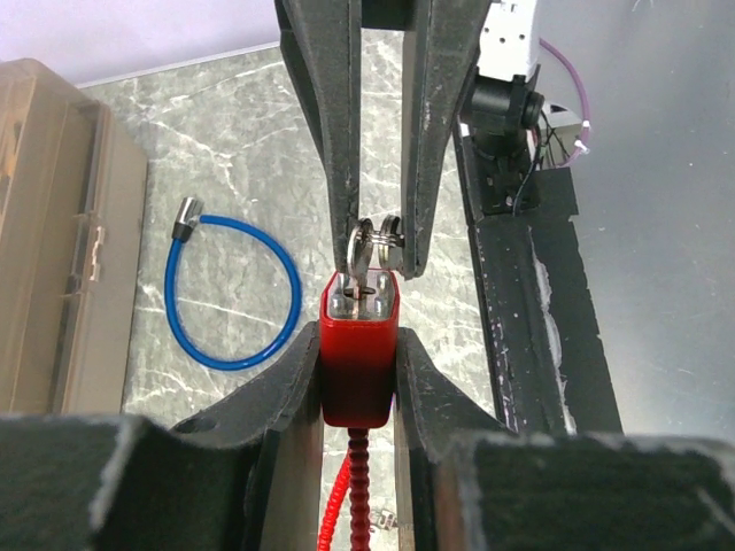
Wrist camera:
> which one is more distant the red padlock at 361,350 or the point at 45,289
The point at 45,289.
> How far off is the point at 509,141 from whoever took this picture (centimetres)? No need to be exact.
59 centimetres.
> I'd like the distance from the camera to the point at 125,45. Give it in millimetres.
811 millimetres.
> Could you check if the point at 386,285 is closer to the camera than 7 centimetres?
No.
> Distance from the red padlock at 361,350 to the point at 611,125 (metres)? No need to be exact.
0.62 metres.
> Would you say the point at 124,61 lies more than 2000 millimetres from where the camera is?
No.
